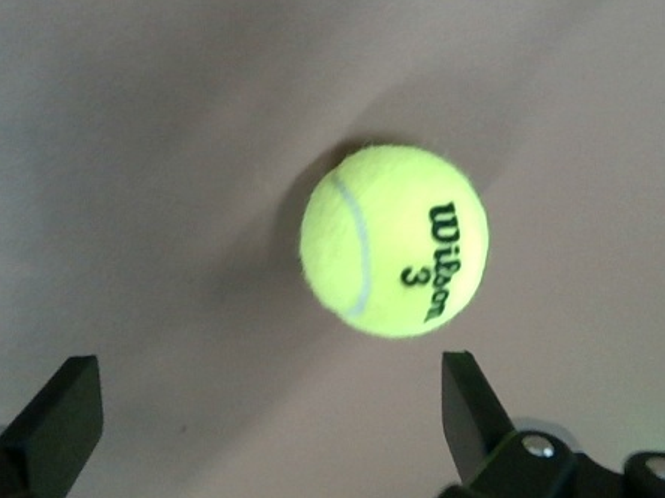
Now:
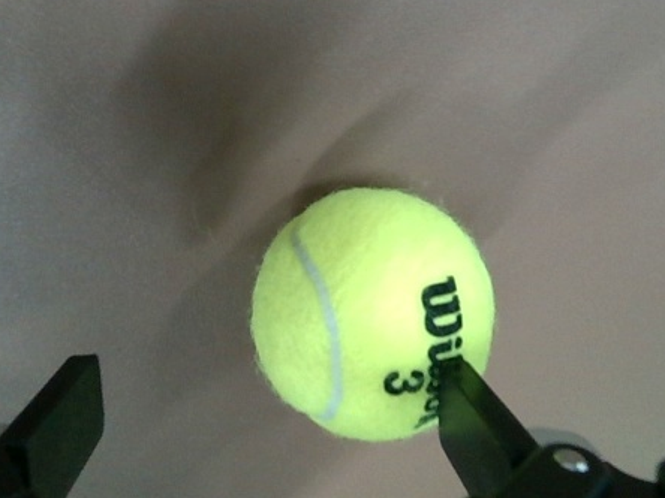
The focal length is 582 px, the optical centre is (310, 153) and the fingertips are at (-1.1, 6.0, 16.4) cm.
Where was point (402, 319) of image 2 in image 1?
[414, 229]
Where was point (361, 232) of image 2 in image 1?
[385, 169]
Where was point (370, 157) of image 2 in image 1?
[390, 121]
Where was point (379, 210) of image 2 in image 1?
[398, 155]
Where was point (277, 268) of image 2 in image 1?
[321, 199]
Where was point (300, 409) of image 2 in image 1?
[337, 308]
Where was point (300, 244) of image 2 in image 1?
[338, 180]
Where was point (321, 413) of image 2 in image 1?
[353, 306]
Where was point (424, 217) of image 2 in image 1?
[432, 161]
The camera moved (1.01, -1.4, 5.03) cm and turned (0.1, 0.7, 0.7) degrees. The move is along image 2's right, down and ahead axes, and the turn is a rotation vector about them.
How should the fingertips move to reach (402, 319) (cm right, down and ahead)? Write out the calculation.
Same point in image 1: (414, 229)
Lens distortion: small
Without the rotation = (414, 229) rotated by (-0.1, -0.7, -0.7) degrees = (408, 229)
Parallax in y = 229 − 319 = -90 px
Pixels from centre = 229 − 153 = 76 px
Depth = (focal length × move down − pixels from centre × move ahead) / parallax = (582 × (-1.4) − 76 × 5.03) / (-90) = (-814.8 − 382.28) / (-90) = -1197.08 / (-90) = 13.3 cm
Right of the camera = (x − centre x) × depth / focal length = (402 − 310) × 13.3 / 582 = 2.1 cm
Down from the camera = (y − centre y) × depth / focal length = (319 − 153) × 13.3 / 582 = 3.8 cm
Offset = (right, down, depth) − fingertips = (2.1, 3.8, 13.3) − (-1.1, 6.0, 16.4) = (3.2, -2.2, -3.1) cm
Would closing now pinch that exact spot? no
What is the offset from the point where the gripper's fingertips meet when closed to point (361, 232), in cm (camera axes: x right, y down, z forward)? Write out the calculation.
Same point in image 1: (385, 169)
Lens distortion: small
Without the rotation = (385, 169) rotated by (-0.1, -0.7, -0.7) degrees = (378, 169)
Parallax in y = 169 − 232 = -63 px
Pixels from centre = 169 − 153 = 16 px
Depth = (focal length × move down − pixels from centre × move ahead) / parallax = (582 × (-1.4) − 16 × 5.03) / (-63) = (-814.8 − 80.48) / (-63) = -895.28 / (-63) = 14.2 cm
Right of the camera = (x − centre x) × depth / focal length = (361 − 310) × 14.2 / 582 = 1.2 cm
Down from the camera = (y − centre y) × depth / focal length = (232 − 153) × 14.2 / 582 = 1.9 cm
Offset = (right, down, depth) − fingertips = (1.2, 1.9, 14.2) − (-1.1, 6.0, 16.4) = (2.3, -4.1, -2.2) cm
Would closing now pinch that exact spot? no
